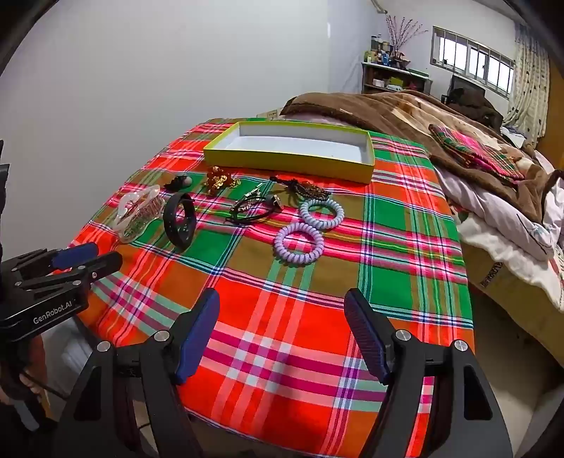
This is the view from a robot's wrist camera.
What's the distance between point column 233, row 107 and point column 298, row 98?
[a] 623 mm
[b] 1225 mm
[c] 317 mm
a

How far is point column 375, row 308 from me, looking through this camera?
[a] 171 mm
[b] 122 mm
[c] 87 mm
a

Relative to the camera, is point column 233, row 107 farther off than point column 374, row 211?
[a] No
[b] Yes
b

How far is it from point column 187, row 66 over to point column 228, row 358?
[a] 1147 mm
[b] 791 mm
a

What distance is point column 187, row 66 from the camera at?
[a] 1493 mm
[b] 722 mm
b

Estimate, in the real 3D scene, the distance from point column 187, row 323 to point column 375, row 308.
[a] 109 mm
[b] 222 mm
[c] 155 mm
c

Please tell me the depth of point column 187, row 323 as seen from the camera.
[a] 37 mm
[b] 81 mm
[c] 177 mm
b

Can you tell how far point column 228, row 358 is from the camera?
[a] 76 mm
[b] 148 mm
b

